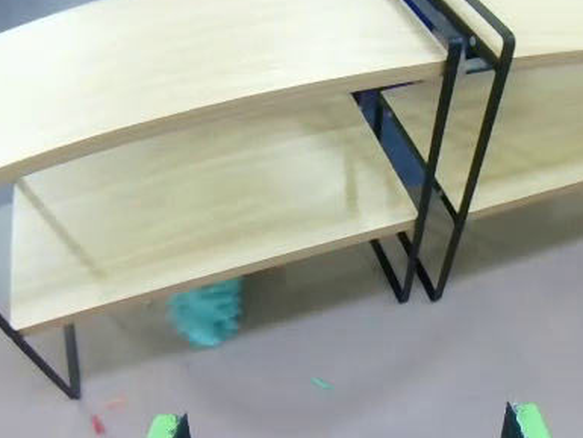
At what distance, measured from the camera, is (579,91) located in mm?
622

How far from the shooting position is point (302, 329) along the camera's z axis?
62.1 cm

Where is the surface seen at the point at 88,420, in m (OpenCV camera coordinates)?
(-0.234, 0.222, 0.566)

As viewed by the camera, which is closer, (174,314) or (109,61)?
(109,61)

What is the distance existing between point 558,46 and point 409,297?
13.83 inches

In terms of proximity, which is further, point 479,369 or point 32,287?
point 479,369

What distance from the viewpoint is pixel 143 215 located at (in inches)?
21.03

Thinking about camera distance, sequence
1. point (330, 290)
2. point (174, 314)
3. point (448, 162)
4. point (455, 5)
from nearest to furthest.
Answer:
point (455, 5) < point (448, 162) < point (174, 314) < point (330, 290)

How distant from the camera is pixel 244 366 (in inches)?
23.55

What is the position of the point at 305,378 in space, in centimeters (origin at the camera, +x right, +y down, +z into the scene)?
(1.4, 17.4, 58.5)

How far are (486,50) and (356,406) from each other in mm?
383

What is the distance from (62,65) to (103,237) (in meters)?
0.185

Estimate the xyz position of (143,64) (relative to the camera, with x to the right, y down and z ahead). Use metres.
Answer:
(-0.109, -0.114, 0.384)

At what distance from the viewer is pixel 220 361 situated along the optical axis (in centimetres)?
60.2

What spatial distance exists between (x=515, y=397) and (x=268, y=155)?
0.378 m

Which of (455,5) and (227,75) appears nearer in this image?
(227,75)

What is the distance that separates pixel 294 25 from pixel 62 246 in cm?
30.9

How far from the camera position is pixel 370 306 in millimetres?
633

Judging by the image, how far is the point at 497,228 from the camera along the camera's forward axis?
0.692 meters

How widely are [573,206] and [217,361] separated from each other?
1.723 ft

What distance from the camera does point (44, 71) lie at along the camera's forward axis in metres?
0.394

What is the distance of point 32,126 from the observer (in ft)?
1.159

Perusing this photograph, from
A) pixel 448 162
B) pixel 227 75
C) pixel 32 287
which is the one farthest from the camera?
pixel 448 162
